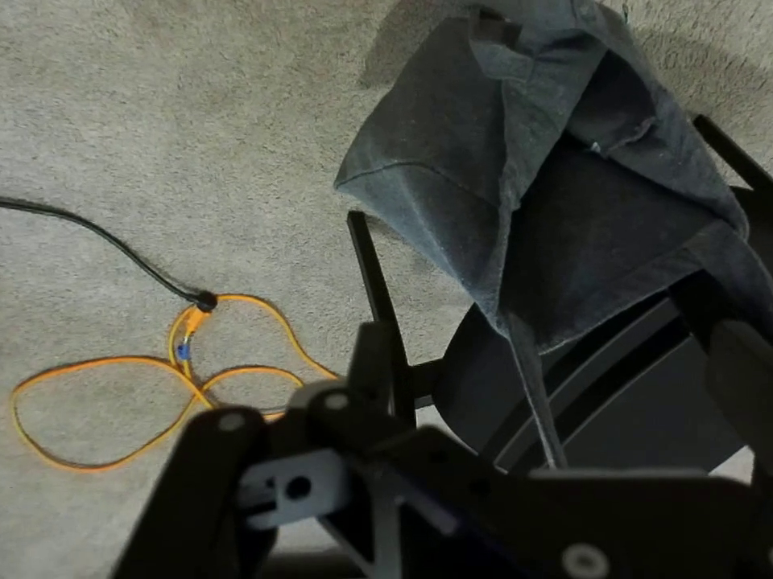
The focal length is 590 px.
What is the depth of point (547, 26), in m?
0.436
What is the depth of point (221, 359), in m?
1.173
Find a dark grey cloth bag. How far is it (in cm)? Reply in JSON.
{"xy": [527, 162], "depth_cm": 41.1}
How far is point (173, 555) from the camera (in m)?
0.078
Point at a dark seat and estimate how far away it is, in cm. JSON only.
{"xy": [638, 419], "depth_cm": 69.0}
